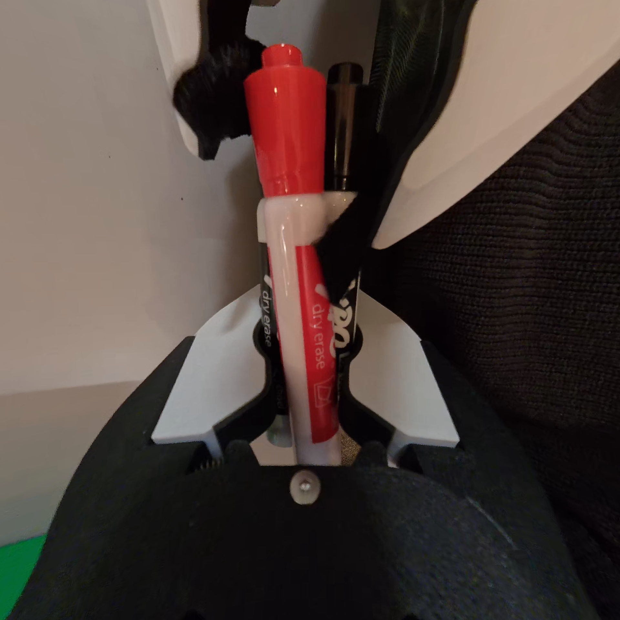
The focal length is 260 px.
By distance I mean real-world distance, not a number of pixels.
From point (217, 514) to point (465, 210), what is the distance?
7.46 inches

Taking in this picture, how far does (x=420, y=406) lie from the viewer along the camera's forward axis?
0.070 meters

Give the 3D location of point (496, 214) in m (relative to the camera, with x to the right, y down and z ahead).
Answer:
(0.112, -0.057, 0.156)

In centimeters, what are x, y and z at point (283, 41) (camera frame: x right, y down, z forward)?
(-1.1, -11.6, 11.3)

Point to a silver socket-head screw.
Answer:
(303, 499)

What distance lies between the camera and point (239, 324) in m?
0.101

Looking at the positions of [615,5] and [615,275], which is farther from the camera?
[615,275]

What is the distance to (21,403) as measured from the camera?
12.0 centimetres

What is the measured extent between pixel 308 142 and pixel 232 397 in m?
0.066

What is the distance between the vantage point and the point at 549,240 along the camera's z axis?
154mm

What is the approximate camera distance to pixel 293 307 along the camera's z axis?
0.071 meters

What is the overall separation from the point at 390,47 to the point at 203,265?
14.8 cm

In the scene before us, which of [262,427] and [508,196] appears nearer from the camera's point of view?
[262,427]

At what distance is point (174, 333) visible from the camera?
13.5 centimetres

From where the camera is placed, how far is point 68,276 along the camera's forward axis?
0.366ft

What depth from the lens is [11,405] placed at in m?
0.119

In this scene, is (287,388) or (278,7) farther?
(278,7)

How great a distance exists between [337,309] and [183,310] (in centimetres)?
8.8
